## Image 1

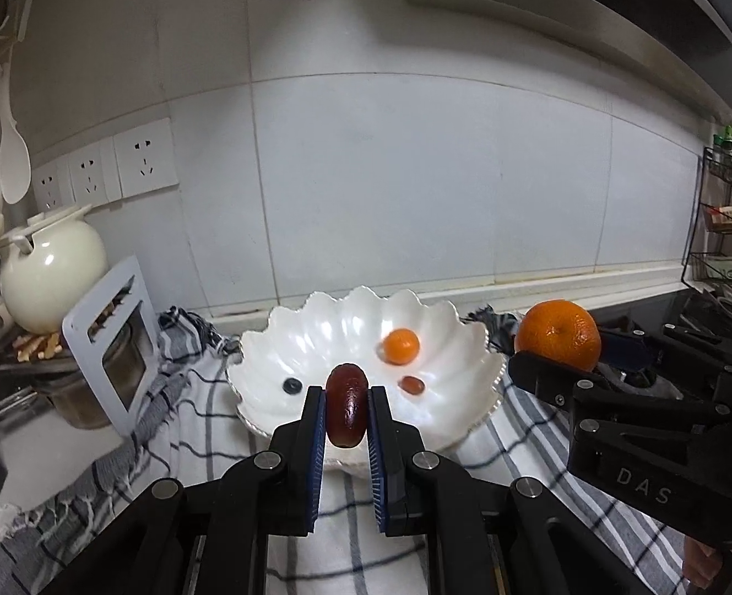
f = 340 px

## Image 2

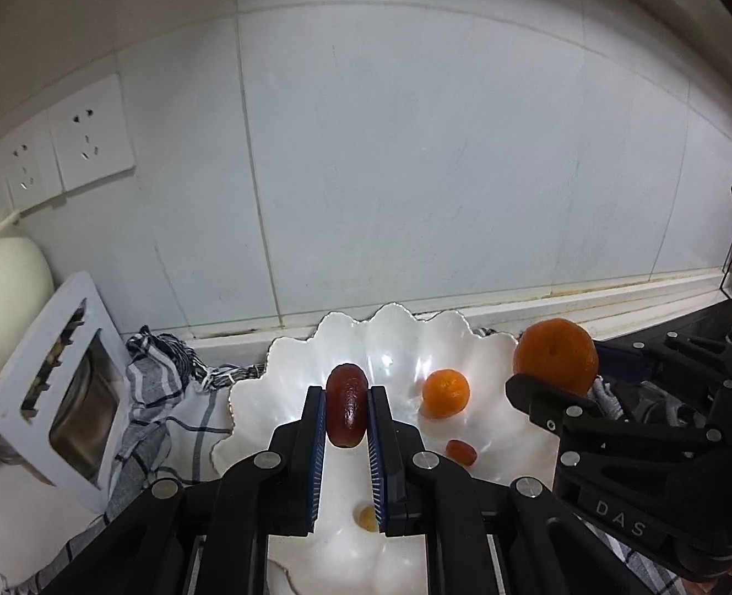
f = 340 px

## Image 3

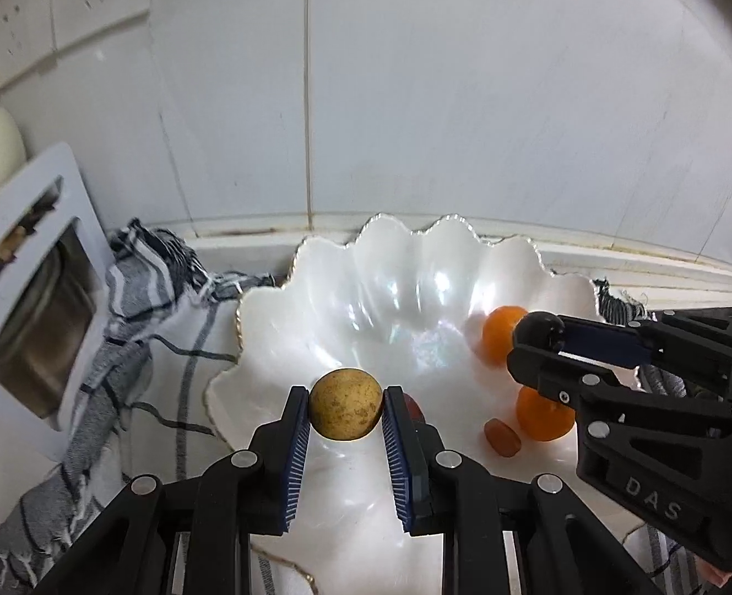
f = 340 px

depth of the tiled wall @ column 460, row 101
Looks like 8.2 inches.

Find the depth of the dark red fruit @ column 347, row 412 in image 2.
Depth: 4.5 inches.

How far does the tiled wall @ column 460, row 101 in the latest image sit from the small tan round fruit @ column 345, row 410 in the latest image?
Just about 8.7 inches.

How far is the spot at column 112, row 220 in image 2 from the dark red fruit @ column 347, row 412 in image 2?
My estimate is 11.5 inches.

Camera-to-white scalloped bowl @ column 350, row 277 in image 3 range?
Somewhere near 9.4 inches.

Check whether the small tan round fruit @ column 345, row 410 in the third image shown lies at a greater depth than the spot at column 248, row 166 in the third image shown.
No.

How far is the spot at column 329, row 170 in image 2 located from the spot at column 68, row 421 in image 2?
Somewhere around 12.7 inches.

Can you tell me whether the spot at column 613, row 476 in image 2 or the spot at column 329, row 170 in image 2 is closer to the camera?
The spot at column 613, row 476 in image 2, it seems.

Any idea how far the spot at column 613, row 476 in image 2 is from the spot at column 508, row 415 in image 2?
About 8.8 inches.

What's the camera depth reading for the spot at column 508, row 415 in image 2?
It's roughly 11.1 inches from the lens.

